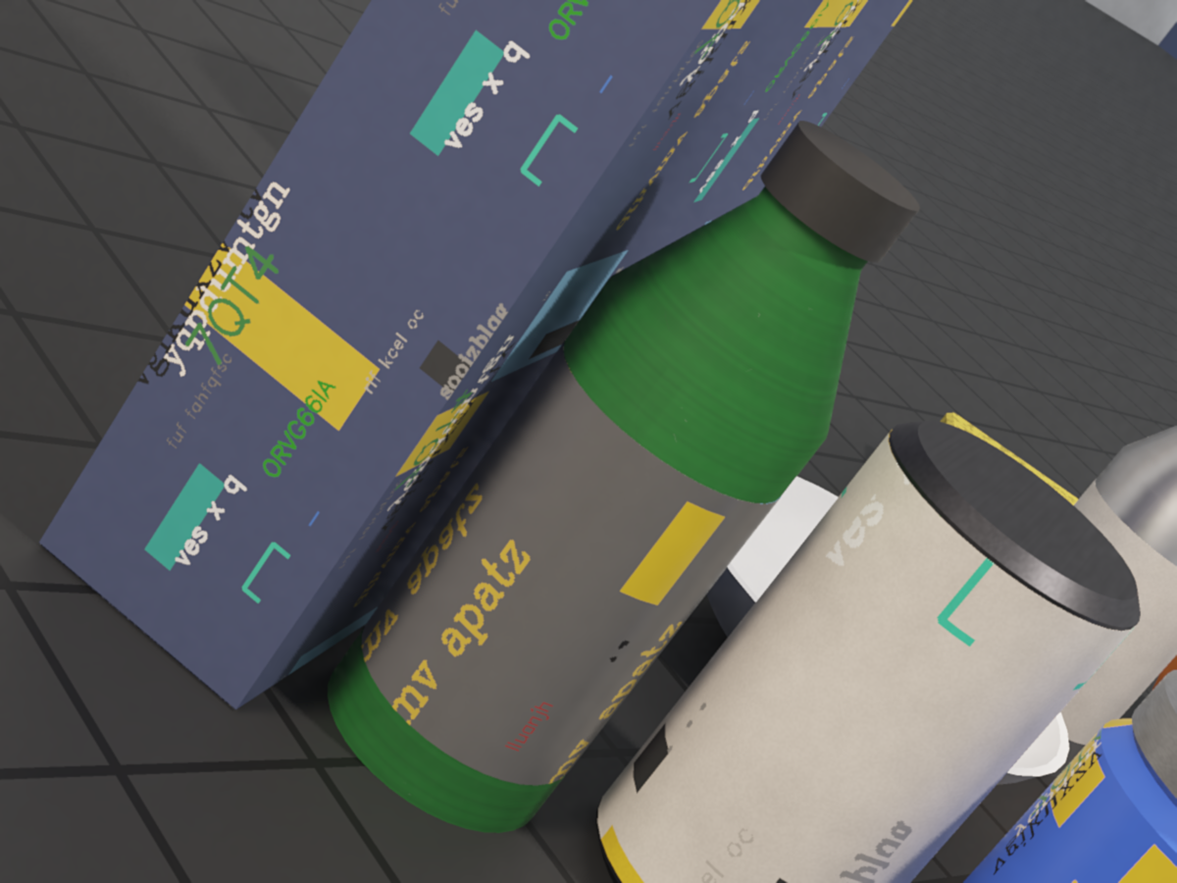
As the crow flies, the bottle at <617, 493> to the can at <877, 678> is 3 inches.
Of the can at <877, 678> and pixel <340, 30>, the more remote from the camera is pixel <340, 30>.
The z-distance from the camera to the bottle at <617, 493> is 16 inches.
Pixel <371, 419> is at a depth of 16 inches.
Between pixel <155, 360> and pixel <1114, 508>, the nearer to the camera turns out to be pixel <155, 360>.
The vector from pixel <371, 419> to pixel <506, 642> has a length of 2 inches.
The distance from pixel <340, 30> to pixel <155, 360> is 20 inches.
